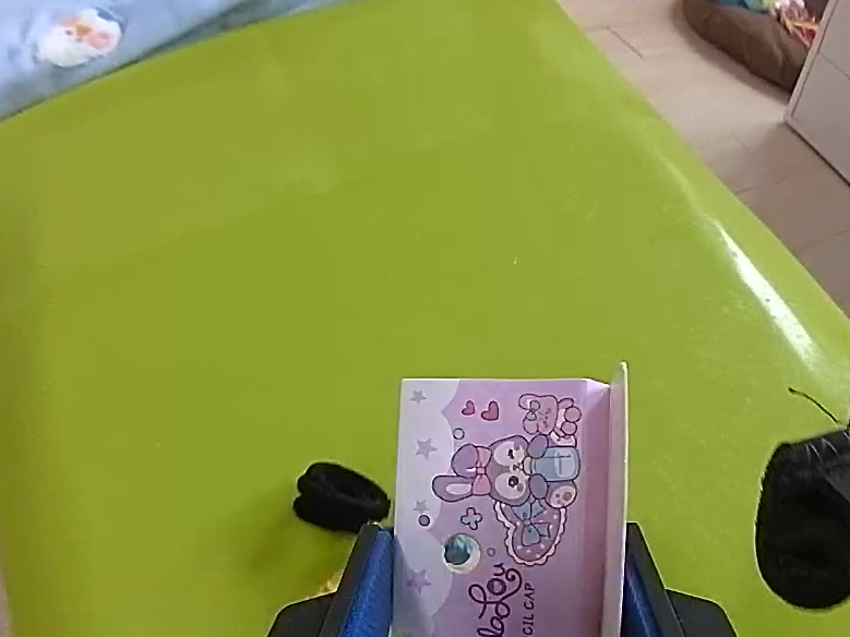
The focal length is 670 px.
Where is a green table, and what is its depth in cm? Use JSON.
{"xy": [330, 213], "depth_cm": 36.3}
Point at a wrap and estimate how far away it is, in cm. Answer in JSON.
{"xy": [831, 507], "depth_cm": 13.2}
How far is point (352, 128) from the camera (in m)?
0.406
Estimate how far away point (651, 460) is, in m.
0.295
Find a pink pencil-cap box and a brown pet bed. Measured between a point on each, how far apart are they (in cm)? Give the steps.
Pink pencil-cap box: pixel (504, 551), depth ≈ 10.5 cm
Brown pet bed: pixel (755, 16), depth ≈ 115.6 cm
Difference across the image ≈ 93.5 cm
Depth difference = 115.6 − 10.5 = 105.1 cm
Distance = √(difference across the image² + depth difference²) = √(93.5² + 105.1²) = 140.7 cm
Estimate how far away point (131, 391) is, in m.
0.293
